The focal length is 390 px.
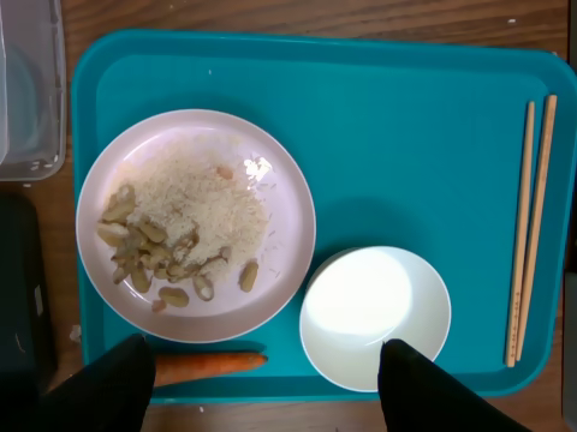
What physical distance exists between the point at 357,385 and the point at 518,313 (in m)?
0.17

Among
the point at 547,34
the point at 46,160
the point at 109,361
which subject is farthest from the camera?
the point at 547,34

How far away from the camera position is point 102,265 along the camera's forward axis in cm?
30.6

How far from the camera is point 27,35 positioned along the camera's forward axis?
0.937ft

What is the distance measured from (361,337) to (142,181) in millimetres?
228

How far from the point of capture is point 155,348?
33.0cm

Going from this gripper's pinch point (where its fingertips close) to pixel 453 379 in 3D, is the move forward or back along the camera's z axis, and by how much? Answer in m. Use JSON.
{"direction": "back", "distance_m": 0.022}

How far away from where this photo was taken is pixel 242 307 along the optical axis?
1.079 feet

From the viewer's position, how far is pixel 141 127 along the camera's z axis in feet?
0.94

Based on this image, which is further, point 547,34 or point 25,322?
point 547,34

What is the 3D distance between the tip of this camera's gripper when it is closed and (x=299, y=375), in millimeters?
281

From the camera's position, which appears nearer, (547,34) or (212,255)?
(212,255)

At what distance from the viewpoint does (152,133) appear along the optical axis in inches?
11.71

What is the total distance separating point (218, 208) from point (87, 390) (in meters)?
0.25

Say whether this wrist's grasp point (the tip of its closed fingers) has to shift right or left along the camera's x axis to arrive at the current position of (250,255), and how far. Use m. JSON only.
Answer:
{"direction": "left", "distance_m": 0.026}

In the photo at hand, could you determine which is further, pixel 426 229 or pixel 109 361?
pixel 426 229

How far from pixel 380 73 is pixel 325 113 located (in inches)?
2.20

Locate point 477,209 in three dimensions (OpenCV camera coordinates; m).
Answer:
(0.166, -0.006, 0.351)

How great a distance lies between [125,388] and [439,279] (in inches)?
10.51

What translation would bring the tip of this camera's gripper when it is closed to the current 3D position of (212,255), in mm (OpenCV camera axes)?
(-56, -2, 218)

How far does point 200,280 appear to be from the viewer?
1.049ft

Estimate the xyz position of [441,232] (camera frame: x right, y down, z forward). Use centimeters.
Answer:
(13.4, 1.4, 35.0)

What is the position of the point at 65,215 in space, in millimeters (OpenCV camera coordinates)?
(-183, -1, 309)

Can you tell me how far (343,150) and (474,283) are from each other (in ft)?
0.56

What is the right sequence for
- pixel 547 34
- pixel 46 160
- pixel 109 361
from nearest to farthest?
pixel 109 361, pixel 46 160, pixel 547 34

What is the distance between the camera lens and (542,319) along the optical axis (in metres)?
0.36

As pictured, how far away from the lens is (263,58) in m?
0.31
